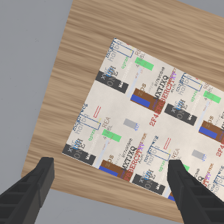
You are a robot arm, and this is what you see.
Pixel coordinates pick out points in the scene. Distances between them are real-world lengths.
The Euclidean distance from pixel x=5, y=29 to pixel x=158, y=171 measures 34.2 centimetres.
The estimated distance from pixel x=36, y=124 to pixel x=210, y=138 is 29.8 centimetres.
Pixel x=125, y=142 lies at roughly 42.1 centimetres from the camera.
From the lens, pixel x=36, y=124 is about 40.6 centimetres away.
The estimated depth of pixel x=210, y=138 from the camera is 43.5 centimetres.
